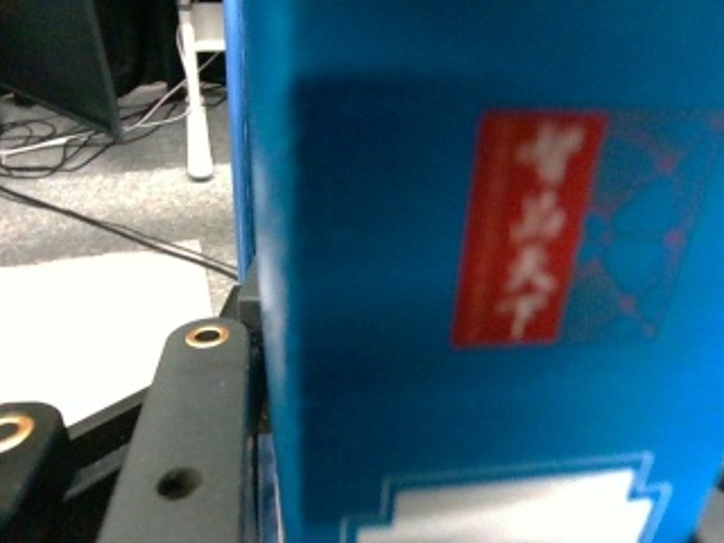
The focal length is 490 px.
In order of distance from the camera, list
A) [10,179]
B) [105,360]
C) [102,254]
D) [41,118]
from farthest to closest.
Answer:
[41,118] → [10,179] → [102,254] → [105,360]

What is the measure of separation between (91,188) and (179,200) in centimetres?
26.7

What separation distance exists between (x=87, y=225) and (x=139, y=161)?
0.328 metres

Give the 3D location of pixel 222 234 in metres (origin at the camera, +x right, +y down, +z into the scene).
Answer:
(-0.392, -0.105, 1.376)

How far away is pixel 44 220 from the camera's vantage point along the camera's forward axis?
133.4 cm

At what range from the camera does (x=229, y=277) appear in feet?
4.151

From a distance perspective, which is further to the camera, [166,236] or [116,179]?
[116,179]

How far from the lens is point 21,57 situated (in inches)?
57.49

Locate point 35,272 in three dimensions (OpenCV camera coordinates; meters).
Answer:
(-0.810, 0.003, 1.196)

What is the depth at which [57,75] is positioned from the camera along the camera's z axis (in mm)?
1429

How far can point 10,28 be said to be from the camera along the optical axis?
1.392m

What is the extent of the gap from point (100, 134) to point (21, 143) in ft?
0.780

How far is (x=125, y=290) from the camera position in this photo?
1189mm

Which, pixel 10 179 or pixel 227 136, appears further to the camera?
pixel 227 136

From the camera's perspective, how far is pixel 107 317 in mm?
1124

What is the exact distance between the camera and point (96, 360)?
40.96 inches

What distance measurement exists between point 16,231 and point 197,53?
3.085 feet

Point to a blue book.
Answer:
(510, 281)
